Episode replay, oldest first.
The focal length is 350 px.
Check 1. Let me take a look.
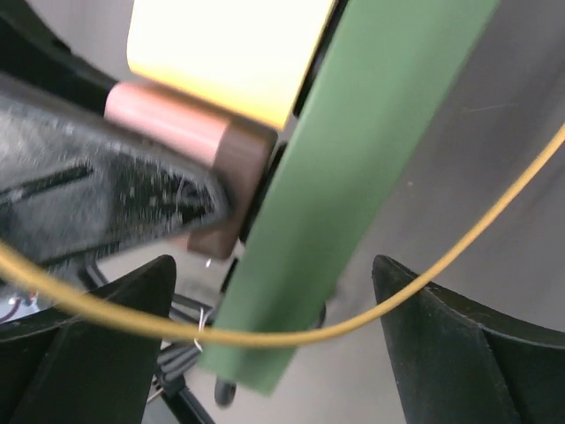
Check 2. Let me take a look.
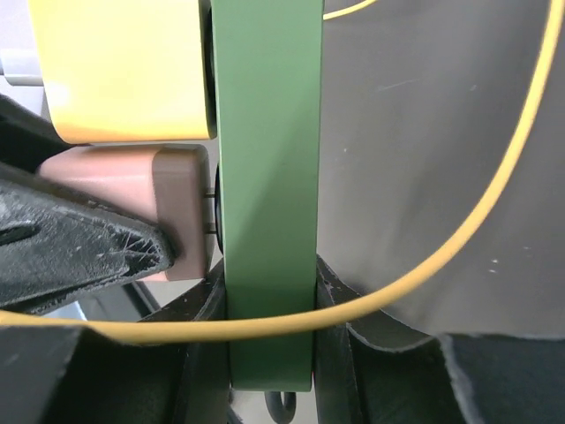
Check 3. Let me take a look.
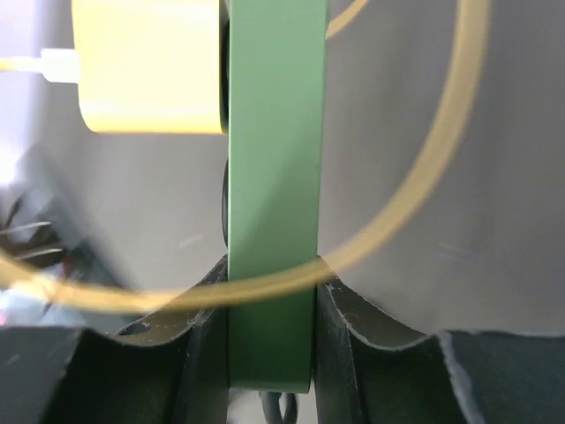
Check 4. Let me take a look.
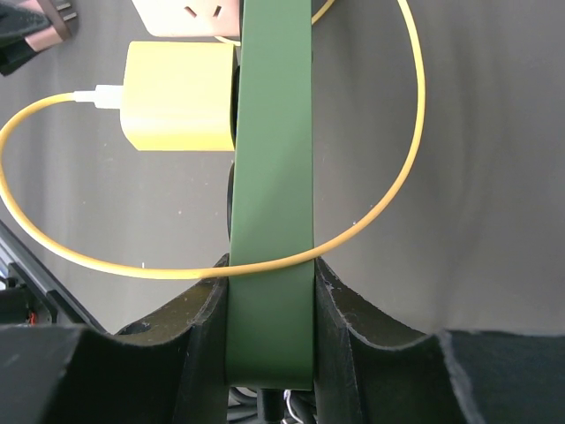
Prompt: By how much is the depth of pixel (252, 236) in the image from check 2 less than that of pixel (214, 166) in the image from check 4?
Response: 17.4 centimeters

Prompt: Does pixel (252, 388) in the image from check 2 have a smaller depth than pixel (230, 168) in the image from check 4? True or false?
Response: true

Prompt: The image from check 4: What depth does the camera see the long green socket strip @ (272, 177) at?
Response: 12.5 centimeters

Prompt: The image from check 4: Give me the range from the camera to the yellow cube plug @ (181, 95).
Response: 14.1 centimeters

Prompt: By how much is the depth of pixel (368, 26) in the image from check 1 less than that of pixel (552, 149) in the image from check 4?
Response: 7.2 centimeters

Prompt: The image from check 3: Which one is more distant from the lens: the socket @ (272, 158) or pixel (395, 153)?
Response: pixel (395, 153)

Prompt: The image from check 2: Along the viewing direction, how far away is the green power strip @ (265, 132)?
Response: 9.4 centimeters

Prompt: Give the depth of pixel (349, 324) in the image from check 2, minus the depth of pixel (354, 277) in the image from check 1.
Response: -12.7 centimeters

